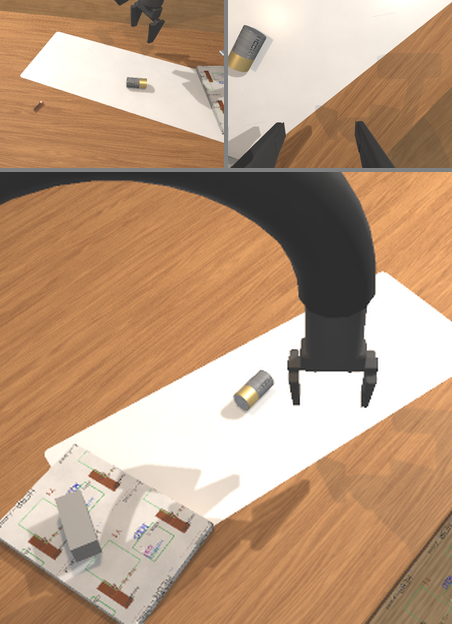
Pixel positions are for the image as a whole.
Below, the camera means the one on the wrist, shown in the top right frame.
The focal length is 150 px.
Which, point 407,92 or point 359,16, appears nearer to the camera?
point 359,16

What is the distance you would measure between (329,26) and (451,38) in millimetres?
170

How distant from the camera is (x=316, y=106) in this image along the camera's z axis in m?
0.218

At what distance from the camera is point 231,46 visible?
7.09 inches

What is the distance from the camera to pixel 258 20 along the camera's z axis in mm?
174

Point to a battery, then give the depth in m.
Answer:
[245,49], 0.160 m

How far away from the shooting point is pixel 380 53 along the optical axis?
20.3cm

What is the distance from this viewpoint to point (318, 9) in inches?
7.00

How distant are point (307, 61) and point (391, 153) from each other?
52.1cm

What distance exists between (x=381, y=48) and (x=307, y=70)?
4.19 inches

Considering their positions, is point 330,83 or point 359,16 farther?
point 330,83

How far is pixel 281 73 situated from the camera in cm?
19.7

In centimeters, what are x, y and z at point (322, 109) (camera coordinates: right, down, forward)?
(-2.8, 3.9, 22.1)

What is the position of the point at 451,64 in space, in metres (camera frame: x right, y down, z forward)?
(0.162, -0.028, 0.219)

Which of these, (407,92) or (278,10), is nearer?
(278,10)

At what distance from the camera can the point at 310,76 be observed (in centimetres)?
20.3

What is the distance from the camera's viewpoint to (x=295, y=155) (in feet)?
0.793

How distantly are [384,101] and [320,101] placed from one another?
0.318 ft
